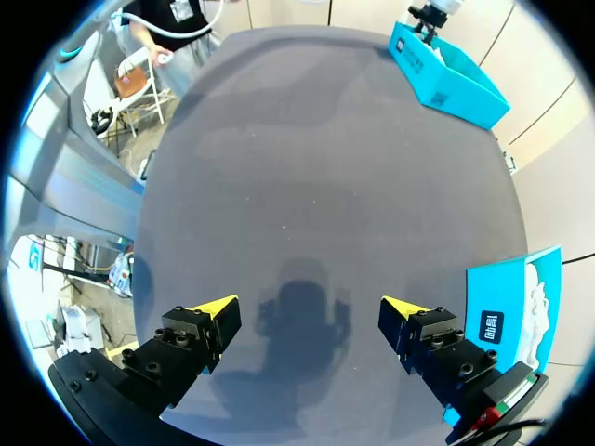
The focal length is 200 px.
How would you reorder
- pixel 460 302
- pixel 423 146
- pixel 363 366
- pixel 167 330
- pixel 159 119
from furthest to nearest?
1. pixel 159 119
2. pixel 423 146
3. pixel 460 302
4. pixel 363 366
5. pixel 167 330

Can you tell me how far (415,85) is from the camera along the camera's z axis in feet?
1.214

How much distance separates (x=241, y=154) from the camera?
31.7 centimetres

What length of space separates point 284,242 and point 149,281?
0.883 ft

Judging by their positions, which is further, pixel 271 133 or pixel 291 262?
pixel 271 133

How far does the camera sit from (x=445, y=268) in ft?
0.910

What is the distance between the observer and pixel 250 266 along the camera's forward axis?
0.897 ft

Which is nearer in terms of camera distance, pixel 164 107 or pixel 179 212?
pixel 179 212

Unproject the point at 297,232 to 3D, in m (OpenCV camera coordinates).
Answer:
(-0.018, 0.006, 0.287)

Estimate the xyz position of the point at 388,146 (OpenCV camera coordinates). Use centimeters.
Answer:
(14.9, -15.7, 32.9)

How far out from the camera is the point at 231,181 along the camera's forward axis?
0.304 metres

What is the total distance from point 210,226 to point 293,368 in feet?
0.843

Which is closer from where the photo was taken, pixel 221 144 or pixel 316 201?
pixel 316 201

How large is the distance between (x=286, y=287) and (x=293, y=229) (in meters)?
0.085

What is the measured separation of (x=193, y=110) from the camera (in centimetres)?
34.9

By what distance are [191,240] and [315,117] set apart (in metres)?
0.321

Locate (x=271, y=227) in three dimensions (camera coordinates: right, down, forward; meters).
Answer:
(-0.058, -0.002, 0.288)

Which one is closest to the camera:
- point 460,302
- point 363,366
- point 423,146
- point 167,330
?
point 167,330

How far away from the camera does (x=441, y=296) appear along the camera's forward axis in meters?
0.266

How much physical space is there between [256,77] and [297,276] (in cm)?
48.2

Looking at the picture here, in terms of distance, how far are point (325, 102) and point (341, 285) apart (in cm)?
35.9

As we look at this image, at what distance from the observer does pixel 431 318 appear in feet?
0.232

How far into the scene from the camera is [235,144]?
32.2cm
